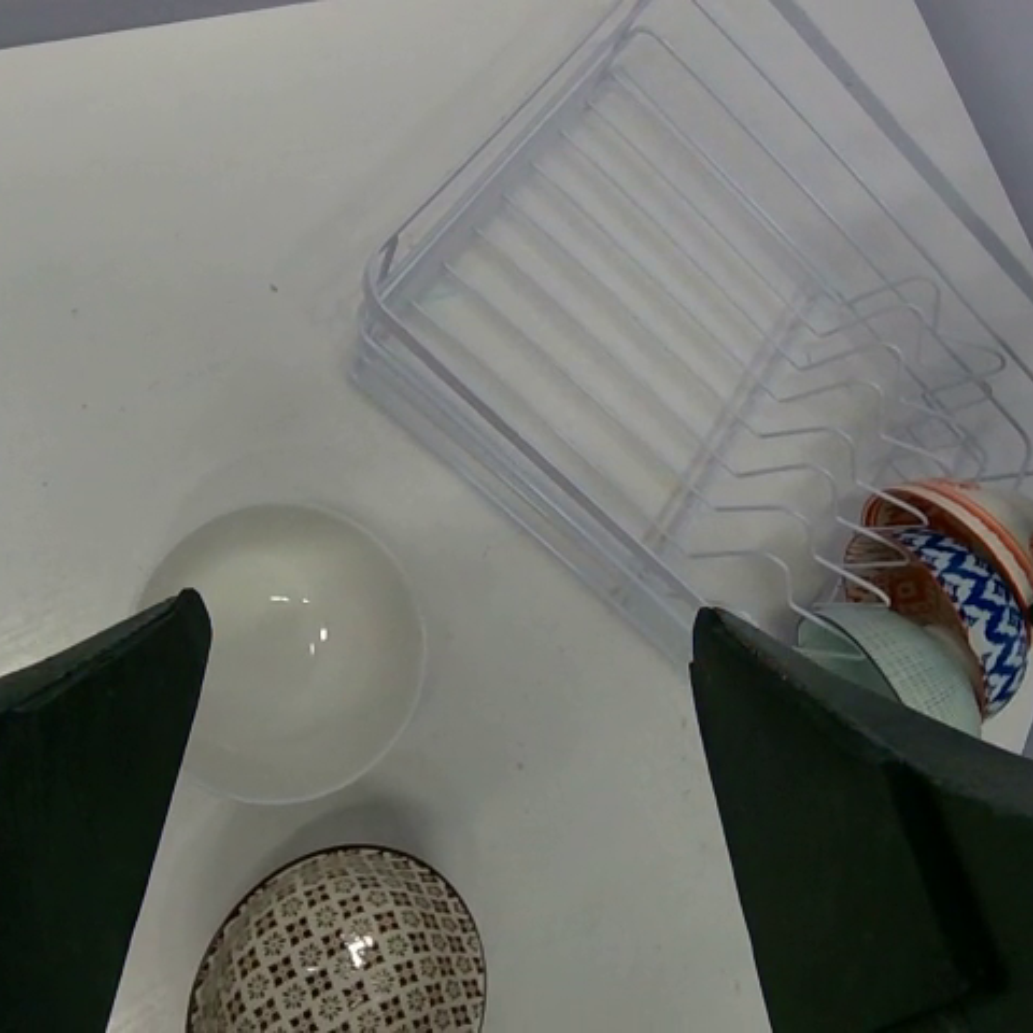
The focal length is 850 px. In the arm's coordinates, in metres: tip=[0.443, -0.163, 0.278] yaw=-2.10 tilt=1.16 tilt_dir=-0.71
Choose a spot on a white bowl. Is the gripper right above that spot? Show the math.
White bowl: pixel (319, 644)
Going straight down, the gripper lands at: (252, 684)
Gap right in the image ~ 0.030 m
Gap up in the image ~ 0.019 m
Image right, in the arm's axes = (cos(yaw), sin(yaw)) = (cos(-2.10), sin(-2.10)) = (-0.505, -0.863)
Image up, in the arm's axes = (-sin(yaw), cos(yaw)) = (0.863, -0.505)
Move = gap right * image right + gap up * image up = 0.030 * (-0.505, -0.863) + 0.019 * (0.863, -0.505) = (0.001, -0.035) m
New position = tip + move = (0.443, -0.163) + (0.001, -0.035) = (0.444, -0.198) m
Length of the move = sqrt(0.001**2 + (-0.035)**2) = 0.035 m
Lined up (within 0.02 m)? 0.035 >= 0.02, so no
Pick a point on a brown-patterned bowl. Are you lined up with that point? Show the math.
Brown-patterned bowl: pixel (351, 941)
Going straight down, the gripper lands at: (252, 684)
Gap right in the image ~ 0.040 m
Gap up in the image ~ -0.097 m
Image right, in the arm's axes = (cos(yaw), sin(yaw)) = (cos(-2.10), sin(-2.10)) = (-0.505, -0.863)
Image up, in the arm's axes = (-sin(yaw), cos(yaw)) = (0.863, -0.505)
Move = gap right * image right + gap up * image up = 0.040 * (-0.505, -0.863) + (-0.097) * (0.863, -0.505) = (-0.104, 0.014) m
New position = tip + move = (0.443, -0.163) + (-0.104, 0.014) = (0.339, -0.149) m
Length of the move = sqrt((-0.104)**2 + 0.014**2) = 0.105 m
Lined up (within 0.02 m)? 0.105 >= 0.02, so no
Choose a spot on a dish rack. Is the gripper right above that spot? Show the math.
Dish rack: pixel (687, 317)
Going straight down, the gripper lands at: (252, 684)
Gap right in the image ~ 0.249 m
Gap up in the image ~ 0.232 m
Image right, in the arm's axes = (cos(yaw), sin(yaw)) = (cos(-2.10), sin(-2.10)) = (-0.505, -0.863)
Image up, in the arm's axes = (-sin(yaw), cos(yaw)) = (0.863, -0.505)
Move = gap right * image right + gap up * image up = 0.249 * (-0.505, -0.863) + 0.232 * (0.863, -0.505) = (0.074, -0.332) m
New position = tip + move = (0.443, -0.163) + (0.074, -0.332) = (0.517, -0.495) m
Length of the move = sqrt(0.074**2 + (-0.332)**2) = 0.340 m
Lined up (within 0.02 m)? 0.340 >= 0.02, so no
